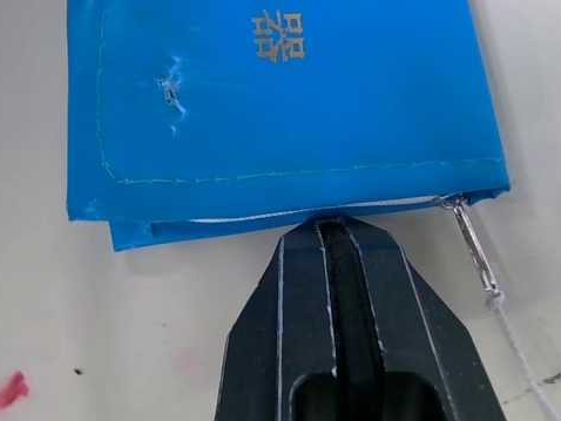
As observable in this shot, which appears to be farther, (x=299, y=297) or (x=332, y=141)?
(x=332, y=141)

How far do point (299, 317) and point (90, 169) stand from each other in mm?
47

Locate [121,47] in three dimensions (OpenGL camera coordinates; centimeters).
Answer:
(-3.2, 3.2, -9.1)

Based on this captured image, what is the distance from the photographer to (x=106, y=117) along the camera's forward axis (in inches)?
3.40

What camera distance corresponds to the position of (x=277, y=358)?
0.059m

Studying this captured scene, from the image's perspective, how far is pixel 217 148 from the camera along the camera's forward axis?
0.288 ft

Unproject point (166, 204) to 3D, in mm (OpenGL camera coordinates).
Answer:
(-21, 1, -84)

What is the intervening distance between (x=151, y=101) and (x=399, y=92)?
0.049 m

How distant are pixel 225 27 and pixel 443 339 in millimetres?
72

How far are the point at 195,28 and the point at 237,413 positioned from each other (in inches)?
2.89

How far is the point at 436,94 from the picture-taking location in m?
0.094

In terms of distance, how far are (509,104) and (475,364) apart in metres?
0.071

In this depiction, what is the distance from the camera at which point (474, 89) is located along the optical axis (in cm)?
9.7

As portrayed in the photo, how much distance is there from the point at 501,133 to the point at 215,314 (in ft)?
0.252

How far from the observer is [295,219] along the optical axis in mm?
98

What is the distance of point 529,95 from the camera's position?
10.9 cm

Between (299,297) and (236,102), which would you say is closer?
(299,297)

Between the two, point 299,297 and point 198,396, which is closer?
point 299,297

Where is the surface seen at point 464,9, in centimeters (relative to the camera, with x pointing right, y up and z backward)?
(4.1, 4.5, -10.1)

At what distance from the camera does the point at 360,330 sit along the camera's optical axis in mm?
64

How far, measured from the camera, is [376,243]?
0.086 meters
